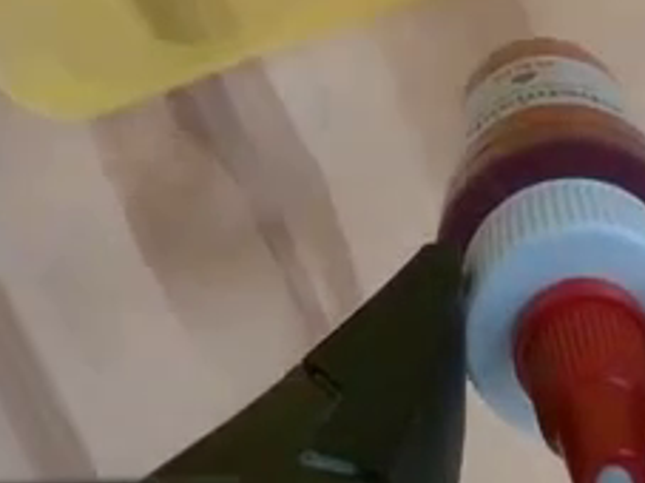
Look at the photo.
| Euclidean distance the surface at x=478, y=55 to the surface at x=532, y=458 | 12.5 cm |
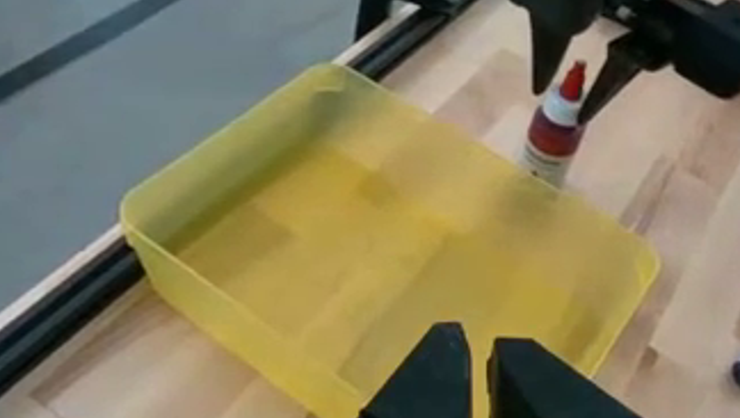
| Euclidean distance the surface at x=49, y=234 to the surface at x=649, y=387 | 134.8 cm |
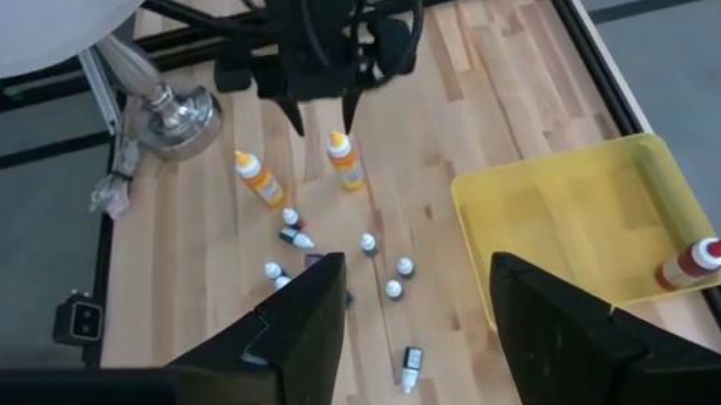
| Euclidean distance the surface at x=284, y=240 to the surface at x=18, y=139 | 197.3 cm |
